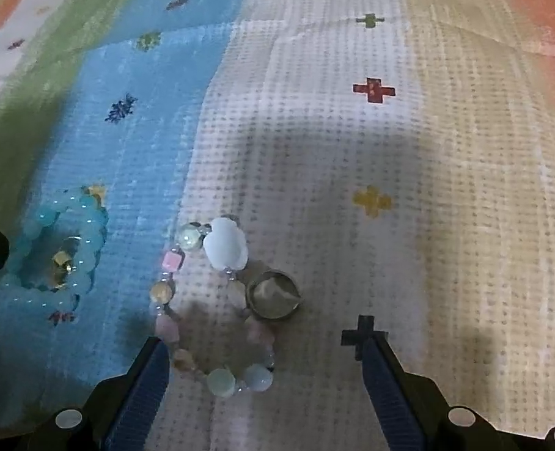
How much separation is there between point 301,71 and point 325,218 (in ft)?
0.279

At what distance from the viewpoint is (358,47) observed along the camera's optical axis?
0.186 meters

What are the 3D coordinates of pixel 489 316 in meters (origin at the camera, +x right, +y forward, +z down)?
(0.081, 0.124, 0.033)

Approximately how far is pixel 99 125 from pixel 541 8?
317 mm

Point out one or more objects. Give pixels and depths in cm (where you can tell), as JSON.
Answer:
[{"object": "pastel mixed-bead bracelet", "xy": [211, 337]}, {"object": "silver ring", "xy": [272, 295]}, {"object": "striped patterned cloth", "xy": [486, 159], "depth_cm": 14.9}, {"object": "white cloud charm", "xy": [226, 244], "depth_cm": 15.1}]

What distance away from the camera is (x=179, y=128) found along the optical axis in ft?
0.602

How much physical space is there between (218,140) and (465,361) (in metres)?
0.143

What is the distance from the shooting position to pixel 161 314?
0.146m

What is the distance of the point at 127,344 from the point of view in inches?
5.64

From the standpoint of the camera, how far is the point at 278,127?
0.171 meters

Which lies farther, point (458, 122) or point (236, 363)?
point (458, 122)

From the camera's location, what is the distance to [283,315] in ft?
0.448

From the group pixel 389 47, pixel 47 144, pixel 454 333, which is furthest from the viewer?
pixel 47 144

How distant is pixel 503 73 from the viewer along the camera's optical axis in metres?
0.167

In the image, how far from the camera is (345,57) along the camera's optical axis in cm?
18.4

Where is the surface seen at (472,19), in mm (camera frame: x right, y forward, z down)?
(122, 188, -132)

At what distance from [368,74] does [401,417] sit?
158 millimetres

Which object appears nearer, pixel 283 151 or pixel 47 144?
pixel 283 151
